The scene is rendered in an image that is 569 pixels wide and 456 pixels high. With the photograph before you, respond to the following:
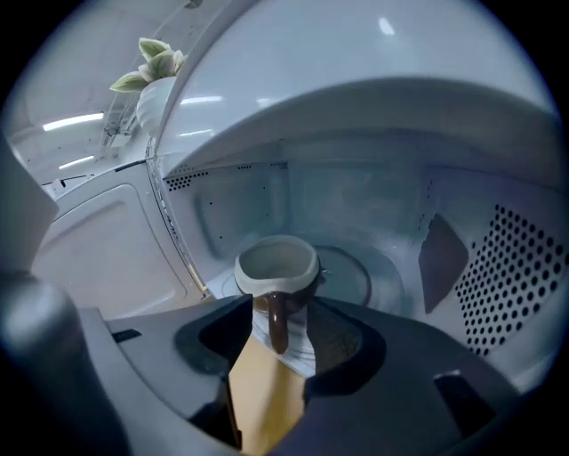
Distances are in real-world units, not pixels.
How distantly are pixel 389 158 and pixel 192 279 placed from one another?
39.1 centimetres

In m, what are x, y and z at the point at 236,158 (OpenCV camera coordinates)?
(-0.071, -0.110, 0.189)

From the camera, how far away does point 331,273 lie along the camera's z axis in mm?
207

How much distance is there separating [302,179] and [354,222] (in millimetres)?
152

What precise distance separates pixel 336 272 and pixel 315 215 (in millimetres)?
154

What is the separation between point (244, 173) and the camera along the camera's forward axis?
22.8 cm

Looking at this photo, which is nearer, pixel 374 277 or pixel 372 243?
pixel 374 277

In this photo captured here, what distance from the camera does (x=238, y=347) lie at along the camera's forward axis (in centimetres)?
7.0

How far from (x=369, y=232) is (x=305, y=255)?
201 millimetres

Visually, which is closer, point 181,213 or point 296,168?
point 181,213

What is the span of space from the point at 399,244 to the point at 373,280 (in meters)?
0.11

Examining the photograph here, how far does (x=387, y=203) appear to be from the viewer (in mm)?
213

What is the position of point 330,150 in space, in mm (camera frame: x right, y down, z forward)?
(95, -155, 235)

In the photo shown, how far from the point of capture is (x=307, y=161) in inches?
10.95

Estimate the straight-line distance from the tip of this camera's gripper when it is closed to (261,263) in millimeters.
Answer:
41

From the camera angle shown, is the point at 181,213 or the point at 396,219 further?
the point at 396,219

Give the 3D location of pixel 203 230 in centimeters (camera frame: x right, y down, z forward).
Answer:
(-11.9, 0.1, 18.5)

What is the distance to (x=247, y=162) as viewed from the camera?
0.22m

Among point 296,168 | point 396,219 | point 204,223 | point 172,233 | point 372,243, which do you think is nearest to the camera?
point 172,233

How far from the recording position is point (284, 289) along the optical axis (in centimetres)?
10.2

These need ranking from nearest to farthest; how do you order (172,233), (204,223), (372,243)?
(172,233)
(204,223)
(372,243)

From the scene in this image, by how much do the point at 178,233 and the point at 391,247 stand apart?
373 mm

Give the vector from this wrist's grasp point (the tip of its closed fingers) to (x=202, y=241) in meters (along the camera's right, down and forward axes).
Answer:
(-0.115, -0.034, 0.080)

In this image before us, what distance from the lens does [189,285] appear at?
0.610 ft

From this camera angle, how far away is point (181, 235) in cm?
15.9

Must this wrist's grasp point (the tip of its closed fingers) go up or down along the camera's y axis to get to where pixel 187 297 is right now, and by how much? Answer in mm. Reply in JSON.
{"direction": "down", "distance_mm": 62}

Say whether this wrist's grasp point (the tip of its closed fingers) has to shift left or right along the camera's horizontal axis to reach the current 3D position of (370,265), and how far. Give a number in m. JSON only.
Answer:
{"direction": "right", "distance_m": 0.164}
